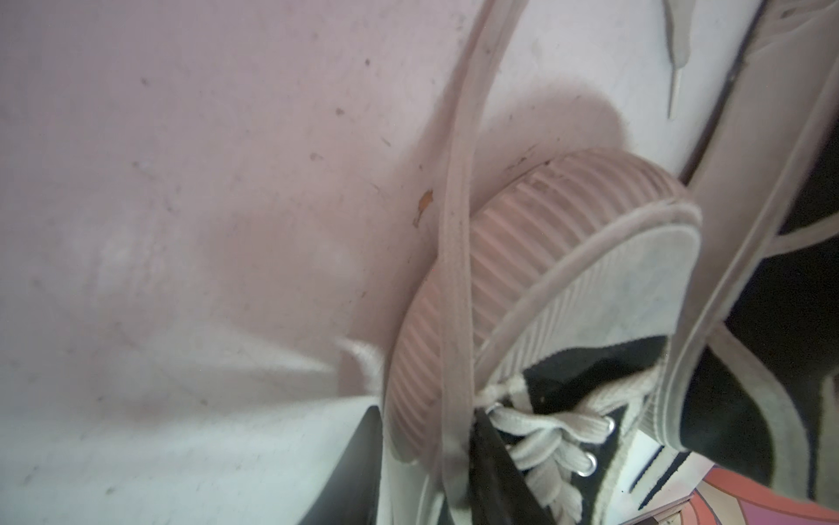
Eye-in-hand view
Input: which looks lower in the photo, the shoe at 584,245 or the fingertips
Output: In the photo, the fingertips appear lower than the shoe at 584,245.
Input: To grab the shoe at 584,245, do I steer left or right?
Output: With the gripper as reference, the shoe at 584,245 sits to the right.
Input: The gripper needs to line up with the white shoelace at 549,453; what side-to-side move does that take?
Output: With respect to the gripper tips, the lateral displacement of the white shoelace at 549,453 is 4 centimetres right.
